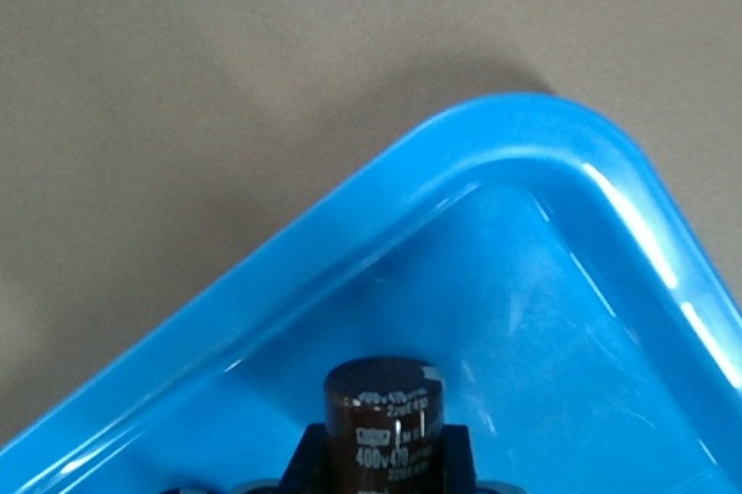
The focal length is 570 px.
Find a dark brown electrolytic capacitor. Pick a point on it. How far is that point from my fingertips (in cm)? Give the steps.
Where the fingertips would meet: pixel (386, 477), depth ≈ 16.4 cm
Dark brown electrolytic capacitor: pixel (382, 400), depth ≈ 12.9 cm
Ahead = object depth − fingertip depth = 12.9 − 16.4 = -3.5 cm
Right of the fingertips ≈ 0.1 cm
Down from the fingertips ≈ -3.1 cm
Straight-line distance = √(ahead² + right² + down²) = √((-3.5)² + 0.1² + (-3.1)²) = 4.7 cm
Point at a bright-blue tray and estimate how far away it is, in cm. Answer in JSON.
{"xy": [512, 249], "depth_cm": 15.6}
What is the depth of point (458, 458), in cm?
13.9
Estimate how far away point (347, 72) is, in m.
0.144
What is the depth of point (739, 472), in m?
0.173
